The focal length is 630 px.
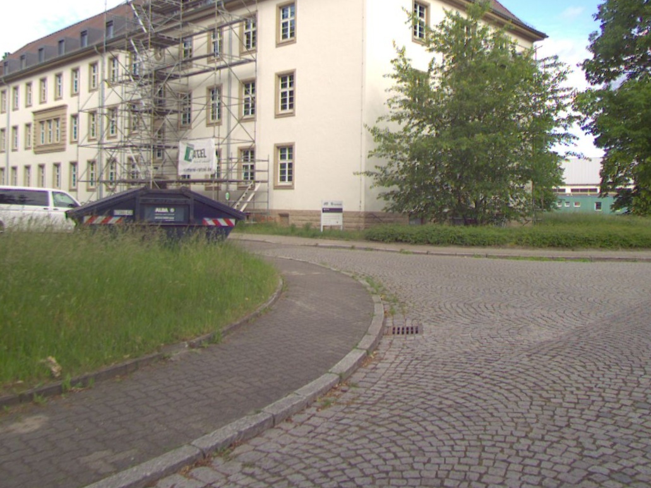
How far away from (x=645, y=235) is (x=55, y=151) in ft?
142

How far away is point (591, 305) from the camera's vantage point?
358 inches

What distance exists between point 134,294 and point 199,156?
80.6 ft

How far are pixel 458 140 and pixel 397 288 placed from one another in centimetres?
1202

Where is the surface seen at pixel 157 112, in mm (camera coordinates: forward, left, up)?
(34604, 9387, 7042)

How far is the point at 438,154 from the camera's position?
75.0 ft

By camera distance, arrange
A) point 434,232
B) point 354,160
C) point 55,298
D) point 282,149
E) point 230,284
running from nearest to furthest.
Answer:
point 55,298 < point 230,284 < point 434,232 < point 354,160 < point 282,149

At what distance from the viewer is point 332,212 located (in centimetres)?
2634

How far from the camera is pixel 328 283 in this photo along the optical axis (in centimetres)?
1136

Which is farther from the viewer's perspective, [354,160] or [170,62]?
[170,62]

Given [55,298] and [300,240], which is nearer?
[55,298]

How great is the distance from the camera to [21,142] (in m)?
53.9

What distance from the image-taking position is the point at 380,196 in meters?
28.4

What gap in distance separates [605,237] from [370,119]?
36.7ft

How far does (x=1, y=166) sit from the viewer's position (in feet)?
190

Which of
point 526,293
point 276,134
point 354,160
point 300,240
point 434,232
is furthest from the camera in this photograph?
point 276,134

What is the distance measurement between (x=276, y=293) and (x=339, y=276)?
2961 mm

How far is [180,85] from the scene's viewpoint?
122ft

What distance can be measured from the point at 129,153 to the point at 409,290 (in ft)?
112

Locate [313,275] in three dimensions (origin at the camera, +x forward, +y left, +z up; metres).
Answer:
(12.46, 0.23, -0.59)

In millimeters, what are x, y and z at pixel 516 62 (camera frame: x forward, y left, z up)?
(23795, -7415, 6773)

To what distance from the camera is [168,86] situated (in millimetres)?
38072
